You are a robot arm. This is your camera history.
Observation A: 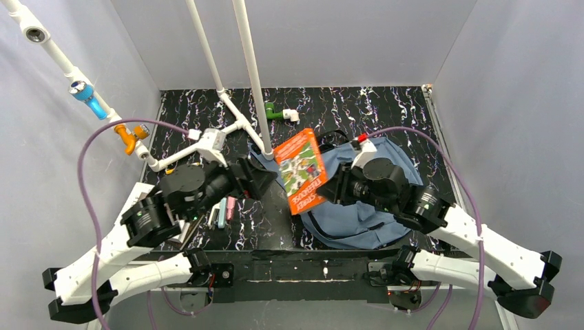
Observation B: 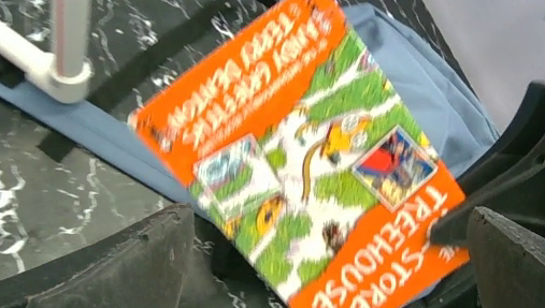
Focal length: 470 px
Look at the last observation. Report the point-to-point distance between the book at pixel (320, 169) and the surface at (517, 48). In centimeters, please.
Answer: 66.1 cm
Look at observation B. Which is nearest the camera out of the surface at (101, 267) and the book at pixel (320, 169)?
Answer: The surface at (101, 267)
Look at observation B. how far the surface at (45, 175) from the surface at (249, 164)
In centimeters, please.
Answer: 27.1 cm
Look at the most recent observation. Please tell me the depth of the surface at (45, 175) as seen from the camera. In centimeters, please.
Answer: 46.2 cm
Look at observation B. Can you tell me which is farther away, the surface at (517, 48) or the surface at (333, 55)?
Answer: The surface at (517, 48)
